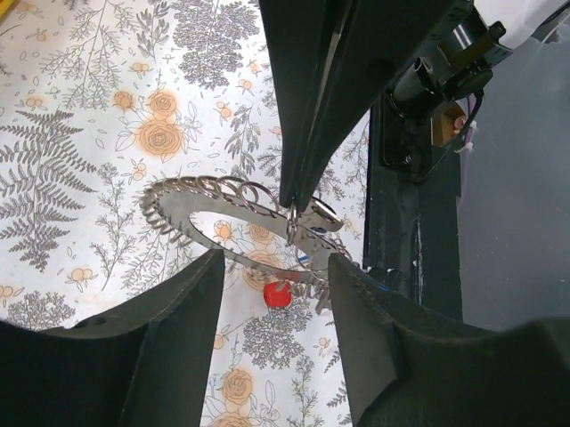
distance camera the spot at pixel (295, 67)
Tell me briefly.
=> Seen from the camera, the spot at pixel (295, 67) lies at a depth of 10.6 cm.
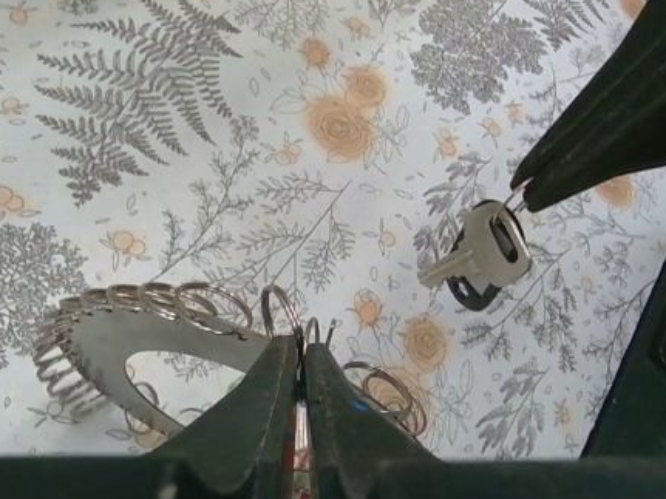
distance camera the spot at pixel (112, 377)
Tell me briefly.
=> Seen from the camera, the spot at pixel (112, 377) lies at a depth of 22.3 cm.
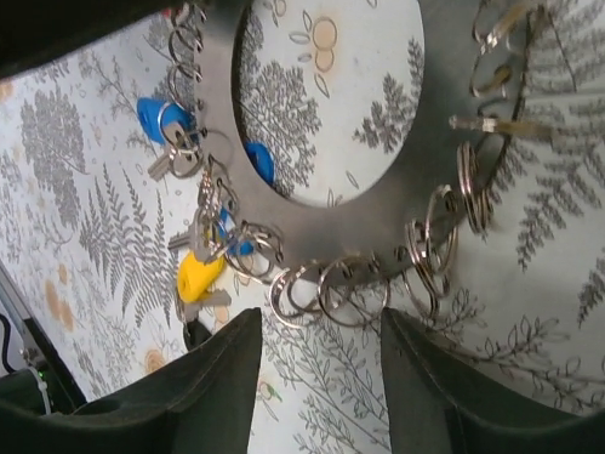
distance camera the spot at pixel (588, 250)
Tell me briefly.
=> Seen from the camera, the spot at pixel (588, 250) lies at a depth of 10.5 cm.
